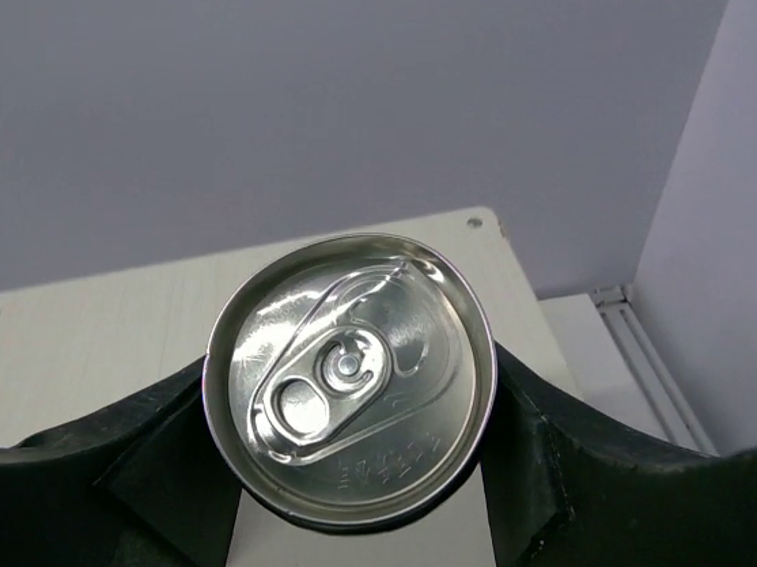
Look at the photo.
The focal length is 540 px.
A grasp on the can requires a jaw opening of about 5.4 cm.
